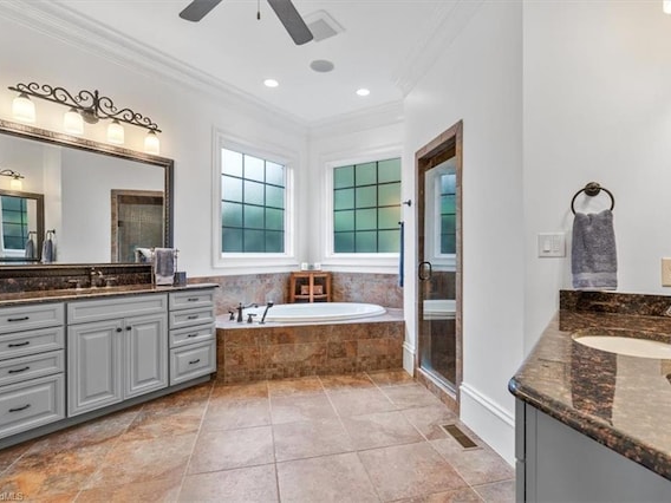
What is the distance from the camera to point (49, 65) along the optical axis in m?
2.69

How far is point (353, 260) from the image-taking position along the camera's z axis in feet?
14.6

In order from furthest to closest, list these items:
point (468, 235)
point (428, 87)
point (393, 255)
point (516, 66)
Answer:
point (393, 255), point (428, 87), point (468, 235), point (516, 66)

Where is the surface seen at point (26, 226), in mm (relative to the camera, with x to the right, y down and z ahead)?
(-2140, -176, 2576)

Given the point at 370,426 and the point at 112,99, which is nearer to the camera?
the point at 370,426

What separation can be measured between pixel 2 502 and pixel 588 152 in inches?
124

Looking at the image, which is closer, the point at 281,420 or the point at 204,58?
the point at 281,420

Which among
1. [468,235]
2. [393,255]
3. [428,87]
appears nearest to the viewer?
[468,235]

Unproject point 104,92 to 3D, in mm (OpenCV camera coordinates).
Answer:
(-1862, -1286, 2973)

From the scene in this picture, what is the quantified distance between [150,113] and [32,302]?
1.88 m

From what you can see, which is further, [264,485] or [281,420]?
[281,420]

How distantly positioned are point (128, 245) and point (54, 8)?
68.0 inches

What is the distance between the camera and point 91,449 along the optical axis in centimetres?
211

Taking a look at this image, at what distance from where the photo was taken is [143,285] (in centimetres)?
312

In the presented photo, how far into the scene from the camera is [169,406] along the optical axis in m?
2.68

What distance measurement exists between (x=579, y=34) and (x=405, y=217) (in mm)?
1998

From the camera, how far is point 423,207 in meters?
3.11

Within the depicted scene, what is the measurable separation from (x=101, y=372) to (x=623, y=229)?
316cm

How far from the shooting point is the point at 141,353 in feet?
8.73

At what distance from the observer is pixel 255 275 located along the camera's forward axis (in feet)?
13.6

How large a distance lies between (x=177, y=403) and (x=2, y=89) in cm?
247

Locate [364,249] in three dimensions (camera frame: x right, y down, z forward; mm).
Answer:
(374, -21, 4472)

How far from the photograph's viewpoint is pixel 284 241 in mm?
4663
